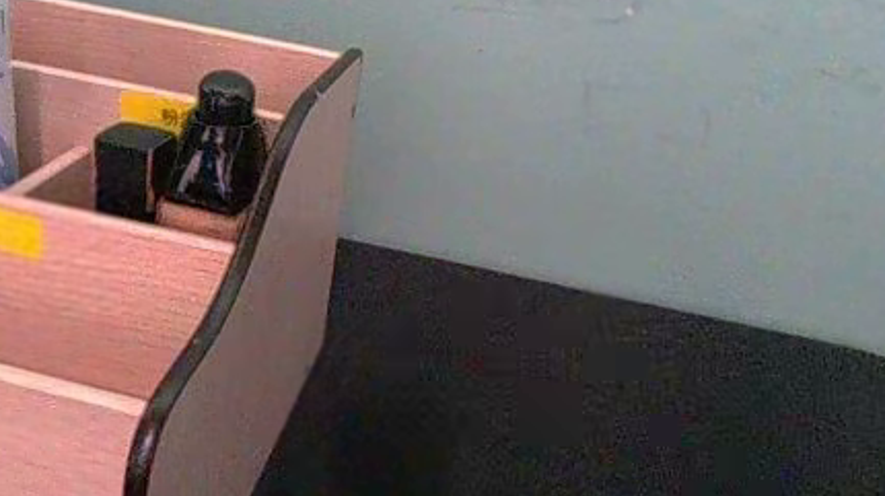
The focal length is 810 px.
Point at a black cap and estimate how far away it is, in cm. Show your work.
Location: (227, 95)
Edges: (198, 97), (254, 97)
Span in the image = 254 - 198 = 56 px
Actual span: about 1.6 cm
Distance = focal length * actual span / span in the image = 810 * 1.6 / 56 = 23.1 cm
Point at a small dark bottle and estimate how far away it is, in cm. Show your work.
Location: (223, 149)
Edges: (207, 209), (242, 76)
Span in the image = sqrt((242 - 207)^2 + (209 - 76)^2) = 138 px
Actual span: about 4.1 cm
Distance = focal length * actual span / span in the image = 810 * 4.1 / 138 = 24.1 cm
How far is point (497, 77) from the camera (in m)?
0.428
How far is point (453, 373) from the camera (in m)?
0.376
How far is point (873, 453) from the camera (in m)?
0.372
